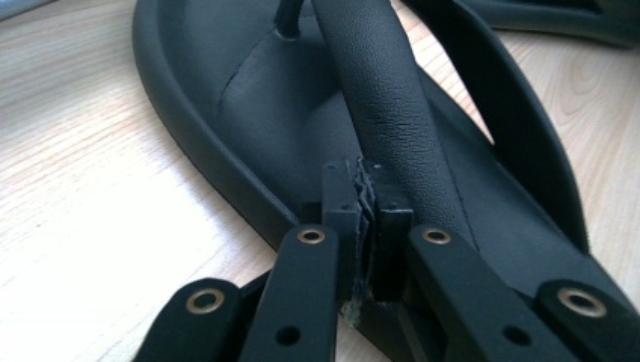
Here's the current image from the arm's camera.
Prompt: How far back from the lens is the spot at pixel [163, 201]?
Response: 4.7 in

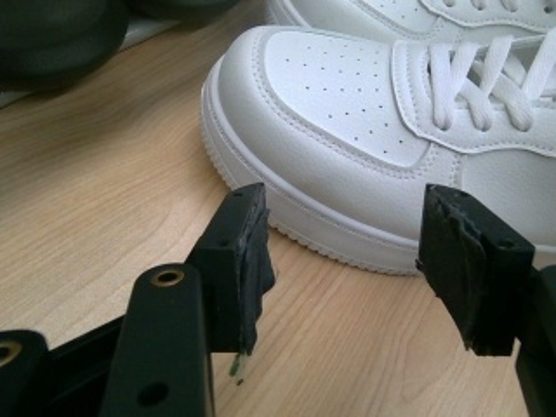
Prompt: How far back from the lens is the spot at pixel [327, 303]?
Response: 6.6 in

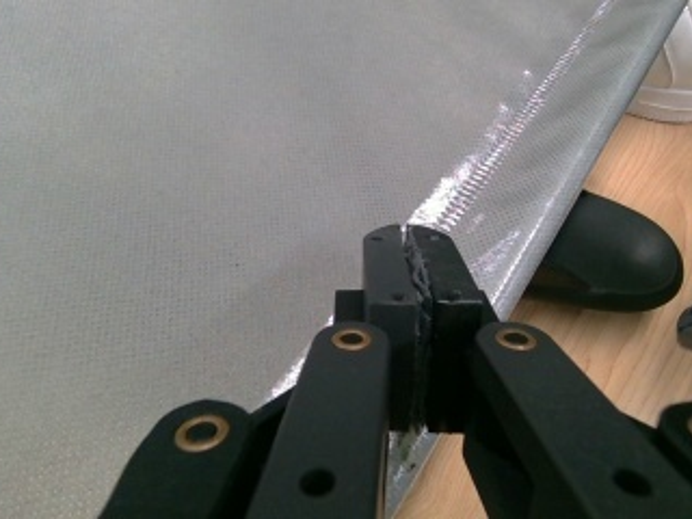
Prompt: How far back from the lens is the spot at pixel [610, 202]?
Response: 12.9 in

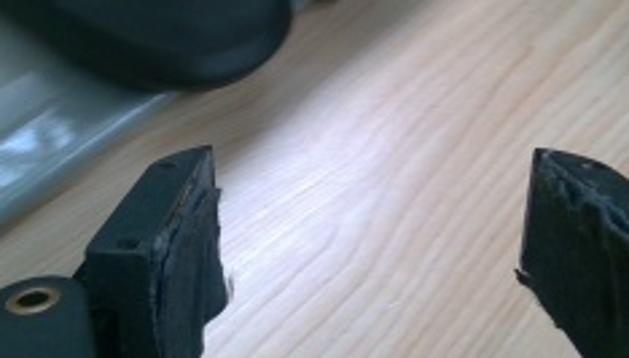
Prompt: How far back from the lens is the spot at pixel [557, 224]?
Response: 3.7 in

